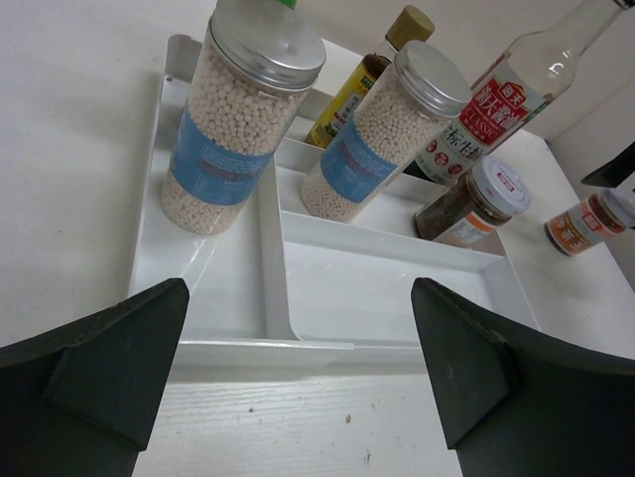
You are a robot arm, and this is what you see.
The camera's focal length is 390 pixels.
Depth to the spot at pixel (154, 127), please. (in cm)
I'd estimate 26.0 centimetres.
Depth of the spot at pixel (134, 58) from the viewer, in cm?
About 34.7 centimetres.
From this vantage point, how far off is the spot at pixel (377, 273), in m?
Depth: 0.348 metres.
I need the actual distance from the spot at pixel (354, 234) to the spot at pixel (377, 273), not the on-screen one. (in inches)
Roughly 1.8 inches in a straight line.
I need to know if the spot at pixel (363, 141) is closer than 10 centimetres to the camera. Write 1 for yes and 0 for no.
0
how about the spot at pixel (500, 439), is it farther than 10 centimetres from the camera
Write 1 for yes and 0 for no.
0
